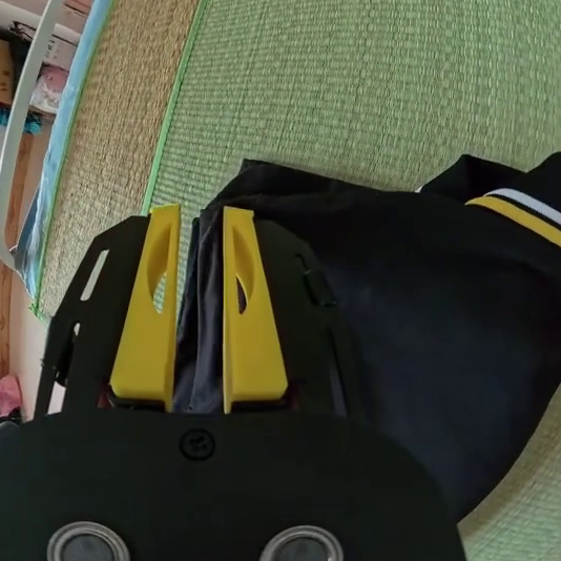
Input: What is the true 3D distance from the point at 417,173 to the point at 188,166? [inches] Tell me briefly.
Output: Close to 10.0 inches.
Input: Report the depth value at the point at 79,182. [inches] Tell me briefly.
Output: I'd estimate 17.7 inches.
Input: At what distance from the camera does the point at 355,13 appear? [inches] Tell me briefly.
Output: Estimated at 8.5 inches.
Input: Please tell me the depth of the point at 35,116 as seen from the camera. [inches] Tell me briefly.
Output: Close to 59.4 inches.
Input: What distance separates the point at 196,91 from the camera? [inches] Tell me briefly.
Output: 12.2 inches, roughly.
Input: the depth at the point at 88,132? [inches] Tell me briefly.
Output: Depth: 16.8 inches.
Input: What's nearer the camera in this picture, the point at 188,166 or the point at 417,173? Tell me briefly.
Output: The point at 417,173 is closer.
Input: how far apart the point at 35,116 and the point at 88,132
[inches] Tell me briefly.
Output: About 82.5 inches.
